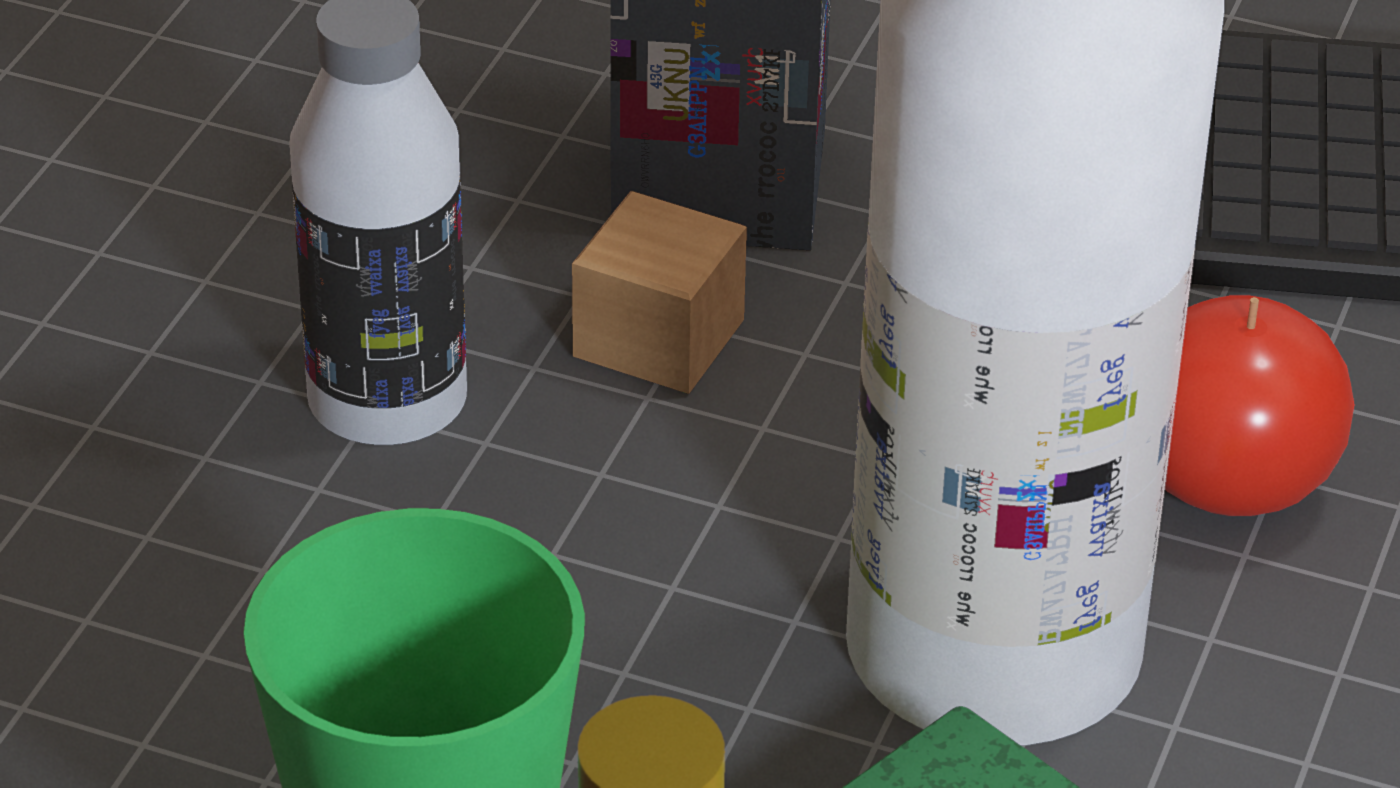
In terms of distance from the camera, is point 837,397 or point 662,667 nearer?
point 662,667

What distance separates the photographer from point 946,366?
3.345ft

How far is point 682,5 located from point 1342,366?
237mm

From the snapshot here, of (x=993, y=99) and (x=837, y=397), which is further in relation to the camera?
(x=837, y=397)

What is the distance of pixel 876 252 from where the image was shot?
1027 millimetres

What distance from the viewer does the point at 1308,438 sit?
1142 millimetres

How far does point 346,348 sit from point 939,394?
0.228 meters

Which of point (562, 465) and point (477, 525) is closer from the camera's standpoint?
point (477, 525)

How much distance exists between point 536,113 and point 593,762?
579mm

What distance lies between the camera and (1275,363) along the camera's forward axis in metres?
1.141

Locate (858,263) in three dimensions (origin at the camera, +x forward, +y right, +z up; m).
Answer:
(1.271, 0.052, 0.043)

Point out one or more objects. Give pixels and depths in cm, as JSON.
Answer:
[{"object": "bottle", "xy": [378, 231], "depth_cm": 114.4}]

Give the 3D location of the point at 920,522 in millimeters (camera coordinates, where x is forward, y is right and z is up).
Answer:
(1060, 61, -36)

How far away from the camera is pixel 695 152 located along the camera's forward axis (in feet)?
4.108

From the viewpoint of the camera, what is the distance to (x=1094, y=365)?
3.325 feet

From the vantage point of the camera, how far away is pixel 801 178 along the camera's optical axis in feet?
4.118

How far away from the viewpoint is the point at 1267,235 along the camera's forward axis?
1262mm

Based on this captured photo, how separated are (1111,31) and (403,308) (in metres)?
0.295
